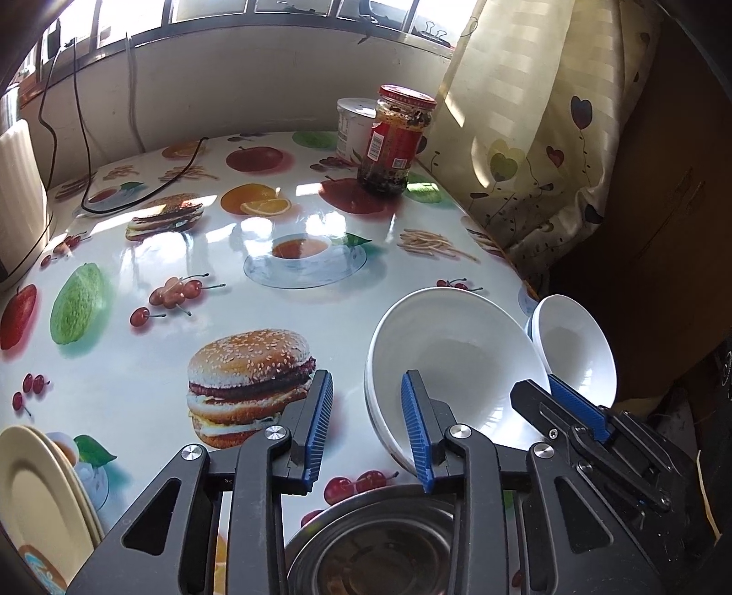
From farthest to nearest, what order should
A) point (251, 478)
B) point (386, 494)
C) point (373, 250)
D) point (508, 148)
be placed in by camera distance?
point (508, 148)
point (373, 250)
point (386, 494)
point (251, 478)

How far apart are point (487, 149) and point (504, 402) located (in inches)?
16.69

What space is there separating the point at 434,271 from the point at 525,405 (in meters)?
0.171

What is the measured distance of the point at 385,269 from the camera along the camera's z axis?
0.836 ft

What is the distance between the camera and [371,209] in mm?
308

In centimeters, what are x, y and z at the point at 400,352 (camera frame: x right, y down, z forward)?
(1.8, 2.2, 13.8)

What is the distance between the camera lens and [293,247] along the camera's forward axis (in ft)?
0.805

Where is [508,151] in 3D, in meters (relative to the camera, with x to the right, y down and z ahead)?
(0.237, -0.256, 0.368)

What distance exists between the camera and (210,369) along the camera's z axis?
0.543 feet

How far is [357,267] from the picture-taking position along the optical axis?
0.815 ft

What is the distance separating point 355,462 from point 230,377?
0.318ft

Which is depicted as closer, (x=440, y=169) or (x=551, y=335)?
(x=551, y=335)

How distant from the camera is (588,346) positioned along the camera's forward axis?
198 millimetres

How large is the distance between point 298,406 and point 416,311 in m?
0.078

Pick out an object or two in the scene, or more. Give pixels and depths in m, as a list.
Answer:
- worktop (137, 357): 0.152 m

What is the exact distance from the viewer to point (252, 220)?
0.839ft

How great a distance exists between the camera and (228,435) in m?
0.144

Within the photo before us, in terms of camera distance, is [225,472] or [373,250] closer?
[225,472]
